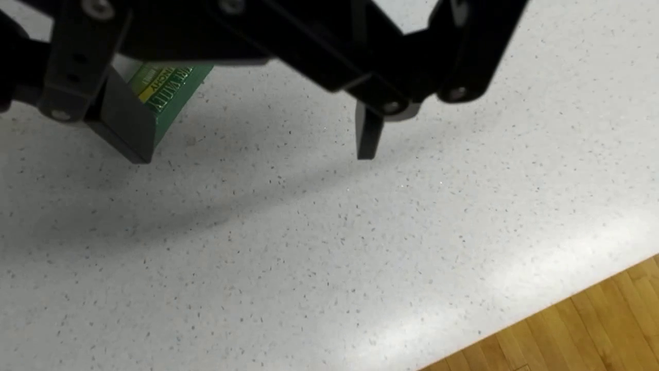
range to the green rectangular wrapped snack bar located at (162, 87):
28.7 cm.
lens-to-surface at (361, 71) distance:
9.1 cm.
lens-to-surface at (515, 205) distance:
32.7 cm.
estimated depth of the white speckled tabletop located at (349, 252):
30.0 cm.
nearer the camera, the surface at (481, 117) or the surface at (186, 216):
The surface at (186, 216).
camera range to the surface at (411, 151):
32.7 cm.
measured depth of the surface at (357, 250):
30.1 cm.
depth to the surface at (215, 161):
30.5 cm.
